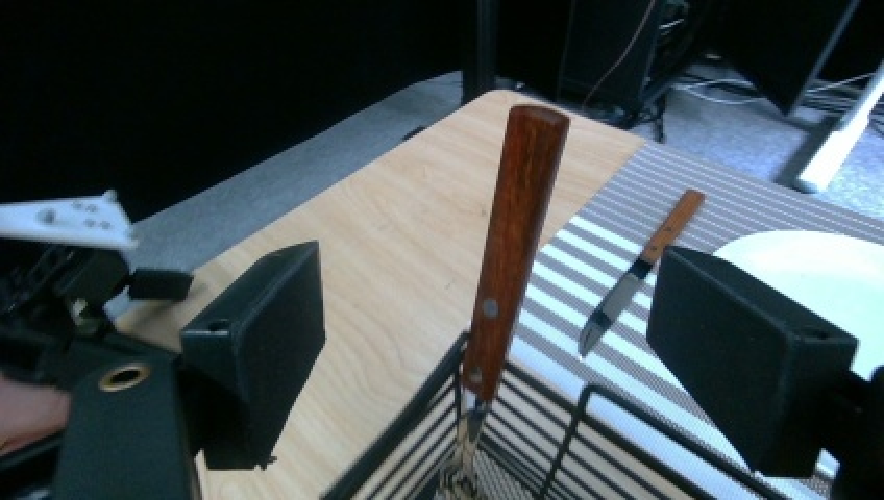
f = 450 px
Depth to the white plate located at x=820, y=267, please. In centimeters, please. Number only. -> 33.3
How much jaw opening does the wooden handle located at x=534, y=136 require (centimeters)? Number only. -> 1.4
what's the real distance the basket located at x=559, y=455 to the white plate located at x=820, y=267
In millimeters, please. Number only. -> 294
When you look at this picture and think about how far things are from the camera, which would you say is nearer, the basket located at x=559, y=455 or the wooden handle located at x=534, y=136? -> wooden handle
